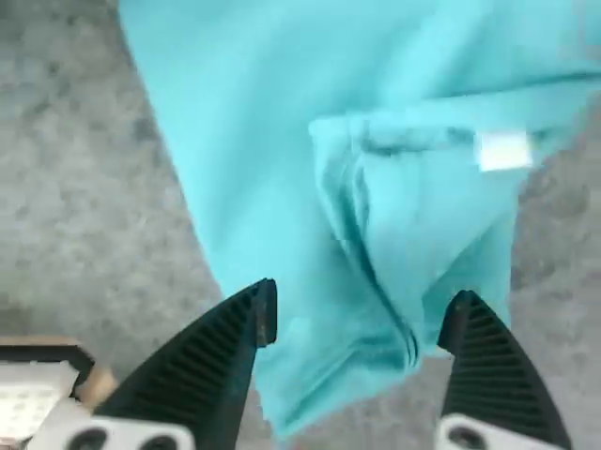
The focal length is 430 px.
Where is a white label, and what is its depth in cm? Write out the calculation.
Location: (502, 150)
Opposite edges: (475, 152), (531, 150)
Span in the image = √((531 - 475)² + (152 - 150)²) = 56 px
Real span ≈ 2.1 cm
Depth = focal length · real span / span in the image = 430 · 2.1 / 56 = 16.1 cm
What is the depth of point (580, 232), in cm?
18.4
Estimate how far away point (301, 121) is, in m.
0.157
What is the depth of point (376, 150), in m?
0.154
